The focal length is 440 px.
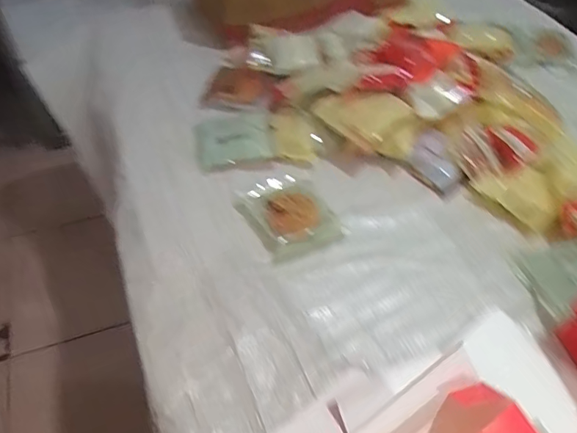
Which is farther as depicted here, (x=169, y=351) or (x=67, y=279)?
(x=67, y=279)

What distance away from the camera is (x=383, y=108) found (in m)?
0.66

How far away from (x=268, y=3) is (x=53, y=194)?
3.722 feet

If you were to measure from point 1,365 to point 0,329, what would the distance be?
3.67 inches

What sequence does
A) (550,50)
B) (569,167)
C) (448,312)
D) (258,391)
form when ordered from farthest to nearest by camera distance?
(550,50) → (569,167) → (448,312) → (258,391)

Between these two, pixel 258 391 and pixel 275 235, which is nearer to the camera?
pixel 258 391

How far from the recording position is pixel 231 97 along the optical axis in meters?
0.78

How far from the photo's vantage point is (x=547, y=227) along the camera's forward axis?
23.41 inches

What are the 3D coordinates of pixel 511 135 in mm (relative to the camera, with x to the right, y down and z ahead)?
(331, -120, 659)

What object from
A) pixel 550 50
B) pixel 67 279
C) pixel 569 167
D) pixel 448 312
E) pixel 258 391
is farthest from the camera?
pixel 67 279

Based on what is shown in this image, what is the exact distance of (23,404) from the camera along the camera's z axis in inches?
44.20

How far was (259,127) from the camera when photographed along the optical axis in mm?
702

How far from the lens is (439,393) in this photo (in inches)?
11.71

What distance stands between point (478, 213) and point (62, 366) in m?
1.10

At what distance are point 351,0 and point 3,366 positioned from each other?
1.20m

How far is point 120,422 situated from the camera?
1150 mm

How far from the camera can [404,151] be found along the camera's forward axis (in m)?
0.67

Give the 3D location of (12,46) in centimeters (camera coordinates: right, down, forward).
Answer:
(-72.2, -44.4, 116.0)

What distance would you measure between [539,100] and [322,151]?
384mm

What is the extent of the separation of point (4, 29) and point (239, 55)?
2.138 feet

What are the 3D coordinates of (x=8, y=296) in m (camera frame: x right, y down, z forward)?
(-0.754, 0.216, 1.194)

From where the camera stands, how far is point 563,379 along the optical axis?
486 mm

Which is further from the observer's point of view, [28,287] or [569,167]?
[28,287]
